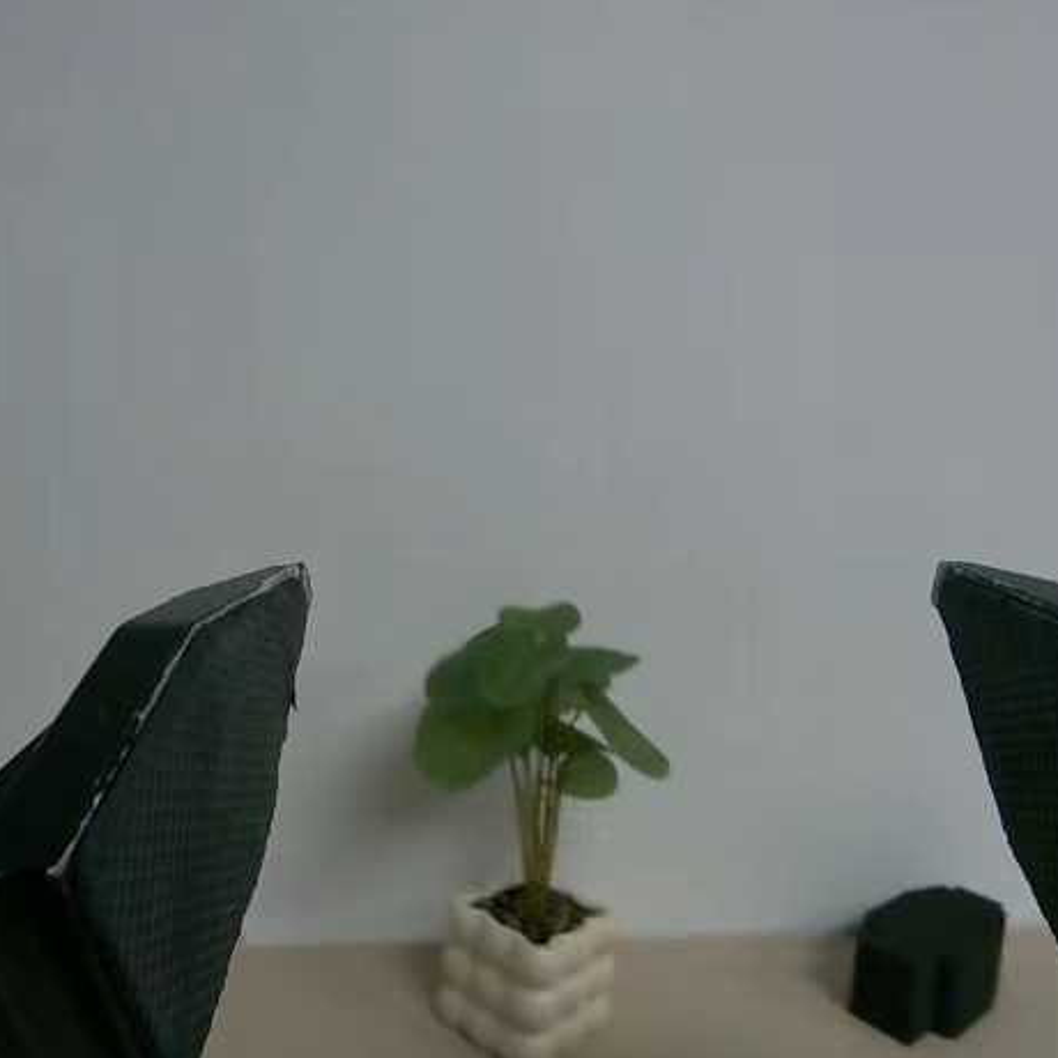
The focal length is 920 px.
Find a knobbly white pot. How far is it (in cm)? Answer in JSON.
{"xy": [527, 1001], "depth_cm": 52.4}
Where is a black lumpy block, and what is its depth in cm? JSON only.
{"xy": [925, 971], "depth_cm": 59.3}
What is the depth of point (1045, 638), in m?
0.081
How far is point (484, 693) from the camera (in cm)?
50.6
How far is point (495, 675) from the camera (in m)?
0.510
